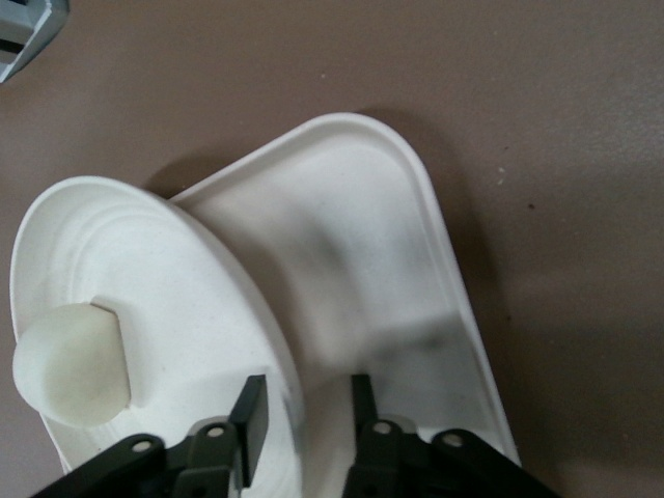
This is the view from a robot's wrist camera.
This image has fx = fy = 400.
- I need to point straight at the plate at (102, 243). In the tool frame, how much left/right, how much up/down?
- left by 106mm, then up by 59mm
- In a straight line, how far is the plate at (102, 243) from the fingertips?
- about 130mm
